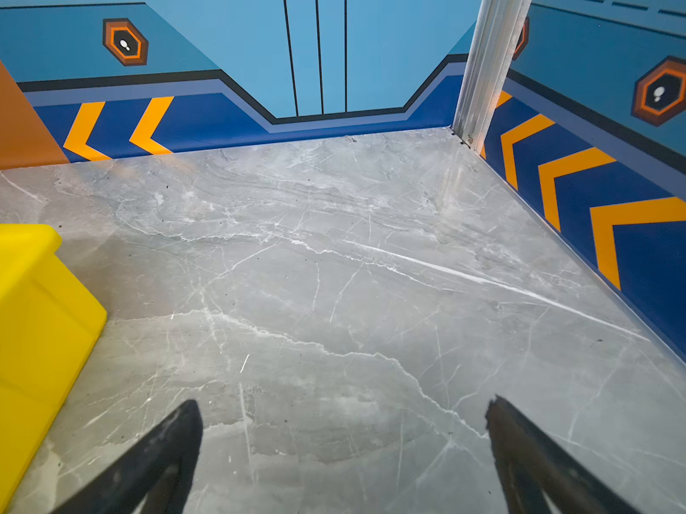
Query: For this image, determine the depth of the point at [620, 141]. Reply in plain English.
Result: From where the picture was taken, the point at [620, 141] is about 26.1 cm away.
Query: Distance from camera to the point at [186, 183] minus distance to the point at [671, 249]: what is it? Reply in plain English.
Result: Subtracting the depth of the point at [671, 249] from that of the point at [186, 183] gives 9.2 cm.
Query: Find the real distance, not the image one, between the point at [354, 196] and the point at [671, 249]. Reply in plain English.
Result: The segment joining the point at [354, 196] and the point at [671, 249] has a length of 27.8 cm.
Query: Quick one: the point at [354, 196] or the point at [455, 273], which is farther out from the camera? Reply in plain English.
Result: From the camera's viewpoint, the farther of the point at [455, 273] and the point at [354, 196] is the point at [354, 196].
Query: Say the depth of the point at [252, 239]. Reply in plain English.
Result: The camera sees the point at [252, 239] at a depth of 27.0 cm.
